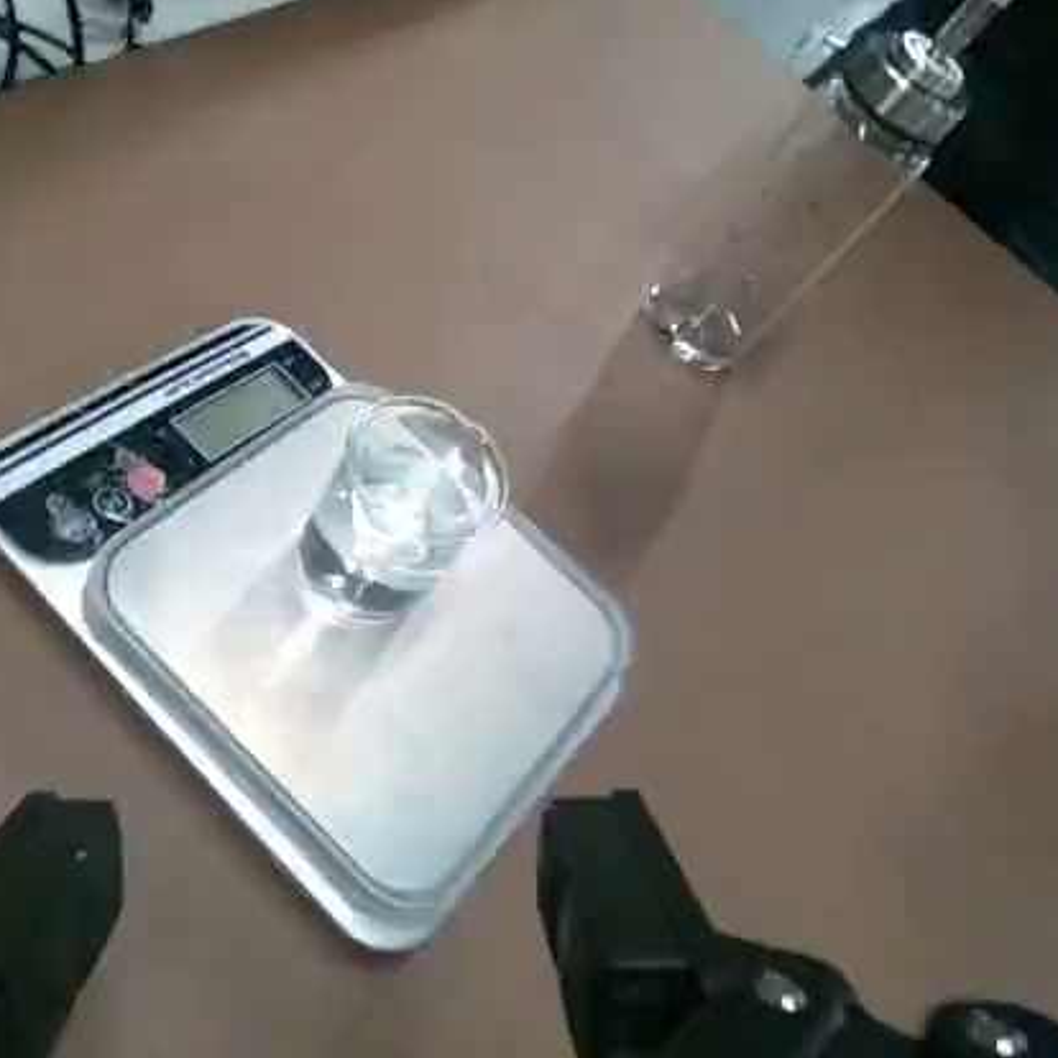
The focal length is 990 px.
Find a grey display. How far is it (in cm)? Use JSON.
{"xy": [241, 410], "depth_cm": 36.9}
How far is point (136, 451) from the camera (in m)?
0.34
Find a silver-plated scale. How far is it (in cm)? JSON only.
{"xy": [369, 642], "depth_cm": 32.0}
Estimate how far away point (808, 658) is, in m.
0.44
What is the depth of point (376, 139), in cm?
52.6
